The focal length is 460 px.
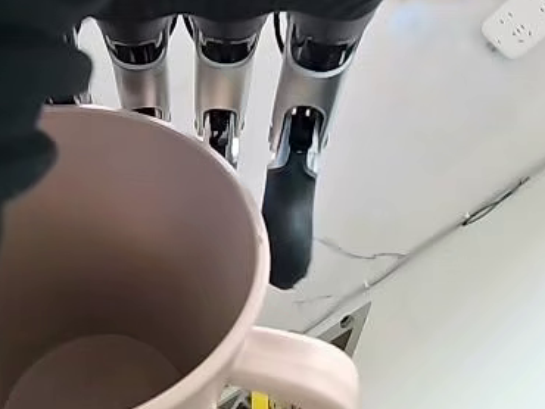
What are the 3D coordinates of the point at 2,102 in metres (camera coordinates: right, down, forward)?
(-0.031, -0.012, 0.049)

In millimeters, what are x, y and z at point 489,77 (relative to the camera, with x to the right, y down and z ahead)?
(303, -183, 752)

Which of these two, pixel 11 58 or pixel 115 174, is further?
pixel 115 174

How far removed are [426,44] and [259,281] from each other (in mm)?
743

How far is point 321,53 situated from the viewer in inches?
4.70

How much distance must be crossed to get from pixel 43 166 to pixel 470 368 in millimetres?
472

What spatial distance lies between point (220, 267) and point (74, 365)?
75 mm

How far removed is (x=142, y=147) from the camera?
121 millimetres

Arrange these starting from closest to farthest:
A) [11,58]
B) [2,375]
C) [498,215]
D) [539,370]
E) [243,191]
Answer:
[11,58] < [243,191] < [2,375] < [539,370] < [498,215]

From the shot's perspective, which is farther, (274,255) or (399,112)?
(399,112)

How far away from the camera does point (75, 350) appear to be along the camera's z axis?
157mm

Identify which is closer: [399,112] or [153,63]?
[153,63]

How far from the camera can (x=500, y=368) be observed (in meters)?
0.426

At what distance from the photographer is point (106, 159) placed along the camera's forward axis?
124 millimetres

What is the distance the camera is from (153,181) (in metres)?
0.127

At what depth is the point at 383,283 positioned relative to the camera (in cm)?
87.4

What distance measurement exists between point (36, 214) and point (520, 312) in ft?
1.531

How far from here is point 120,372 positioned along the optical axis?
0.154m

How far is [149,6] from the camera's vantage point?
0.257 feet

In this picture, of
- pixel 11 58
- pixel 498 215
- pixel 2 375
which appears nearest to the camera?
pixel 11 58

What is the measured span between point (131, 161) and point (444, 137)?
2.435 feet

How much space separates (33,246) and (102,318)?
0.132 ft

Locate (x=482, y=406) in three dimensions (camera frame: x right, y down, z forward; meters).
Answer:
(0.158, 0.158, 0.400)
